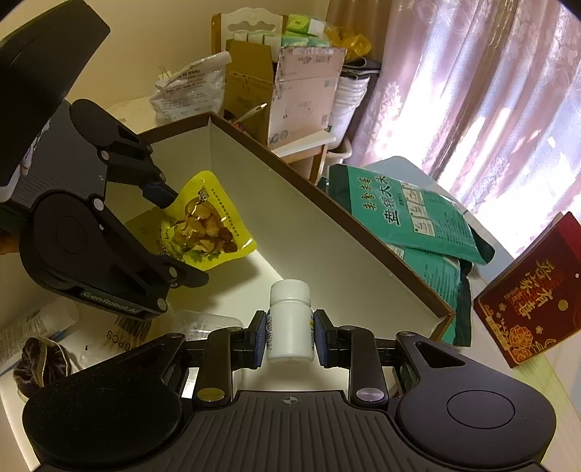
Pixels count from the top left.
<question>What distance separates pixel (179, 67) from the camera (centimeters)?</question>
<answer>Roughly 108.2 cm from the viewpoint.</answer>
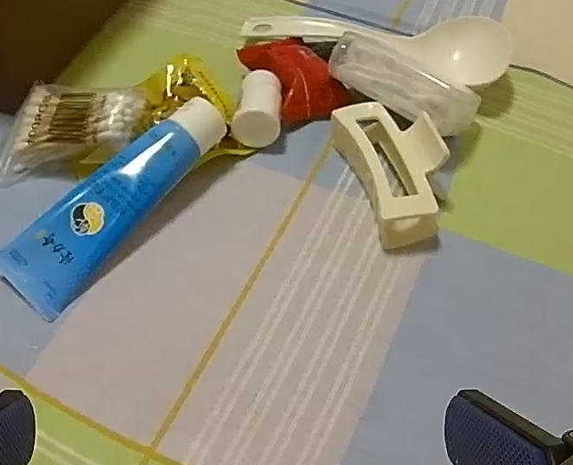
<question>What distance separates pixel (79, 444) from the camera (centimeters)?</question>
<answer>Roughly 25.8 cm from the viewpoint.</answer>
